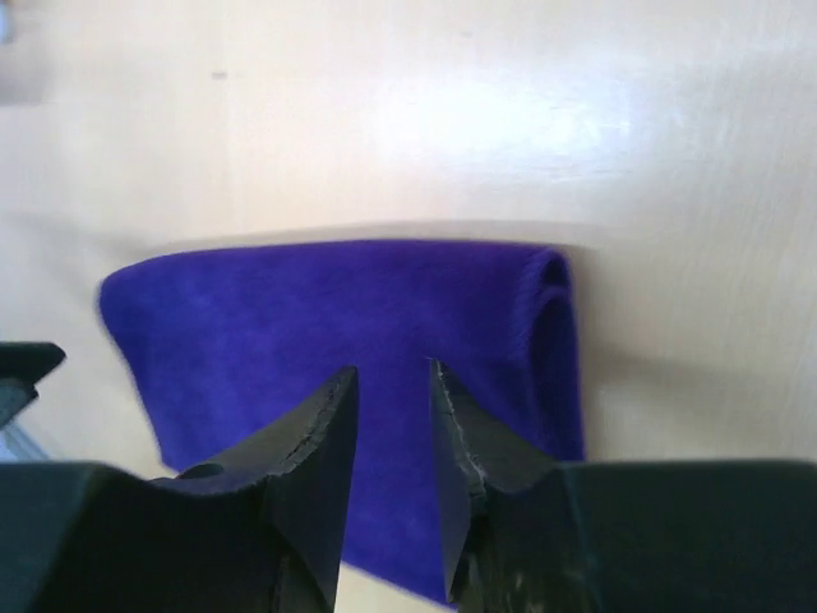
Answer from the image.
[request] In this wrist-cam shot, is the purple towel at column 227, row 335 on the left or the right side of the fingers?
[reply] left
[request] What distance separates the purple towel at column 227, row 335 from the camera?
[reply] 0.244 m
